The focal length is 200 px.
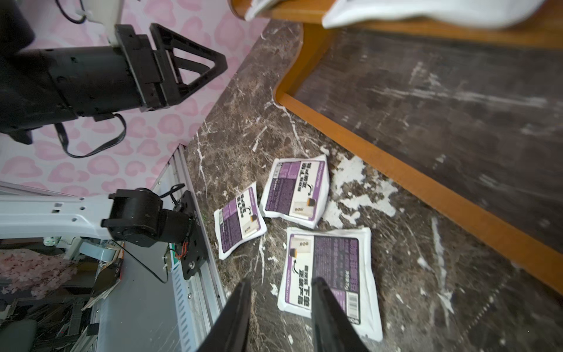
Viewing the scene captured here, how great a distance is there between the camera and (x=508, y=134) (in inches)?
7.02

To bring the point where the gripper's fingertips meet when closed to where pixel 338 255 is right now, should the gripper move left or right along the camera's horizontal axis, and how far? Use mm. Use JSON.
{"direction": "right", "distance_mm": 67}

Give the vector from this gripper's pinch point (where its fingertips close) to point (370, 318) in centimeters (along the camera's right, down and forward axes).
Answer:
(9.1, 8.2, 10.2)

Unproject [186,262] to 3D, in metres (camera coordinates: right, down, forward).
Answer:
(-0.191, 0.165, 0.404)

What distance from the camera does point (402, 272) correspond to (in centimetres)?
19.4

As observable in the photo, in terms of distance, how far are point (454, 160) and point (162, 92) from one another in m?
0.295

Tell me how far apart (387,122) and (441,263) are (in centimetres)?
15.5

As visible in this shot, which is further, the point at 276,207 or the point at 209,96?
the point at 209,96

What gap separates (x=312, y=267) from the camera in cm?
24.2

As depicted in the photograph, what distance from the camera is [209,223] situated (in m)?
0.418

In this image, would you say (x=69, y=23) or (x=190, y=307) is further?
(x=69, y=23)

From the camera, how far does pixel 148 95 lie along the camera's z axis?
186 millimetres

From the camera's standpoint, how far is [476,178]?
0.600 feet

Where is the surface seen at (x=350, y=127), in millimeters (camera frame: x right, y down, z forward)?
(101, -65, 279)

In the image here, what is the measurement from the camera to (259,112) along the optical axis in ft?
1.428

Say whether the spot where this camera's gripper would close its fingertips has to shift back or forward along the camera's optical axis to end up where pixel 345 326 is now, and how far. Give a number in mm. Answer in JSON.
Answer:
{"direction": "back", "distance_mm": 30}

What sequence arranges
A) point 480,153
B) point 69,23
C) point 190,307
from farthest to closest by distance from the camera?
point 69,23 > point 190,307 > point 480,153

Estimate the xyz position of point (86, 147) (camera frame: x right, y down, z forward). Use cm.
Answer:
(-53.5, -7.4, 54.5)

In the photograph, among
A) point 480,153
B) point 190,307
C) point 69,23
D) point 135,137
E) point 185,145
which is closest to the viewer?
point 480,153

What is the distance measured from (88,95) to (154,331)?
0.446 m

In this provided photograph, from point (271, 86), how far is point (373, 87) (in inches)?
9.04

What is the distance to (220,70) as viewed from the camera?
0.724 feet

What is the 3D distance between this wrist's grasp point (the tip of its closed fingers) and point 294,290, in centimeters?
17.4

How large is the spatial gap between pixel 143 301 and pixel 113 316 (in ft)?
0.584

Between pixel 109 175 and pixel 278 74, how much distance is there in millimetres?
592

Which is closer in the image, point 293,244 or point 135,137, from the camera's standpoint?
point 293,244

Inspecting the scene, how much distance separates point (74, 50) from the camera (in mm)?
162
